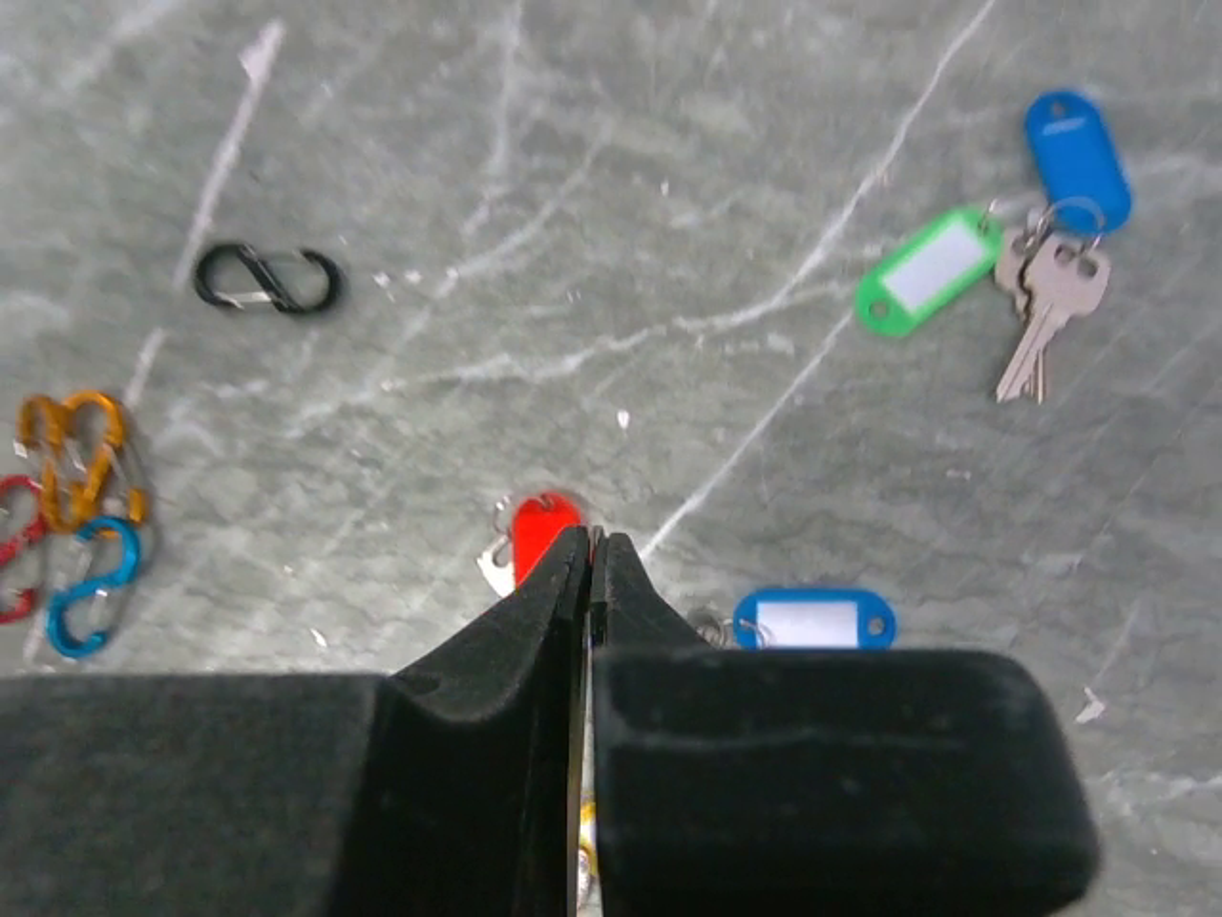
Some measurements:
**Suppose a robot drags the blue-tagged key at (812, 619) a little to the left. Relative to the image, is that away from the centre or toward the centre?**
toward the centre

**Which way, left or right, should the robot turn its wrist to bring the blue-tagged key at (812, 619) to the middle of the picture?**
right

